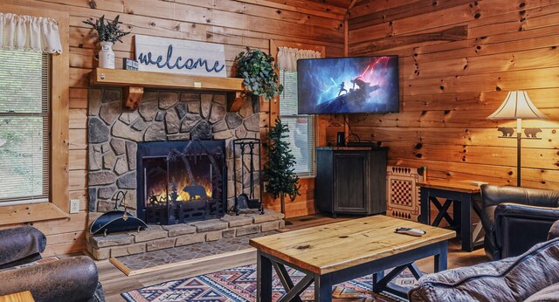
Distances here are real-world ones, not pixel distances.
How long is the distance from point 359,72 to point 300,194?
5.60 feet

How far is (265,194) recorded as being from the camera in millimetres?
5367

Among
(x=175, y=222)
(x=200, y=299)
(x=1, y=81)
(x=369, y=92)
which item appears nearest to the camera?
(x=200, y=299)

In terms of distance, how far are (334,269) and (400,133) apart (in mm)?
3574

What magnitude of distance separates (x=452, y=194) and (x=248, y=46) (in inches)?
109

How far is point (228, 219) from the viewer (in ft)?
15.2

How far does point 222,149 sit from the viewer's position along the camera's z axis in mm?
4918

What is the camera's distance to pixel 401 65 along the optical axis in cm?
544

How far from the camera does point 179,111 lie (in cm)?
461

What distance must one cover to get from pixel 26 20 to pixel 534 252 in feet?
13.4

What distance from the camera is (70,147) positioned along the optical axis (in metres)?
4.05

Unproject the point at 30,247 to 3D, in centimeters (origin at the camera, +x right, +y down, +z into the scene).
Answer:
(-126, 49, 223)

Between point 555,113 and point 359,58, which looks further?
point 359,58

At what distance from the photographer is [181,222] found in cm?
451

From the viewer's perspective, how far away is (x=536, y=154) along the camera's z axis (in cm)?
424

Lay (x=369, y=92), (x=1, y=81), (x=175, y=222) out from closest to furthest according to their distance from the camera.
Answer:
1. (x=1, y=81)
2. (x=175, y=222)
3. (x=369, y=92)

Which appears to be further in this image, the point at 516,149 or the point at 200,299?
the point at 516,149

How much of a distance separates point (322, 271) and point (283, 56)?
374cm

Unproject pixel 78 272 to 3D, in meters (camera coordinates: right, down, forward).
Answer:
(-0.75, 0.46, 1.65)

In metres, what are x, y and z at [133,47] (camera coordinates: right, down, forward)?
(-1.45, -1.02, 4.36)

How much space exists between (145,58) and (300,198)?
2.60 m

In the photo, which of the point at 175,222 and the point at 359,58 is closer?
the point at 175,222

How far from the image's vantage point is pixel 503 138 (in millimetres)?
4457
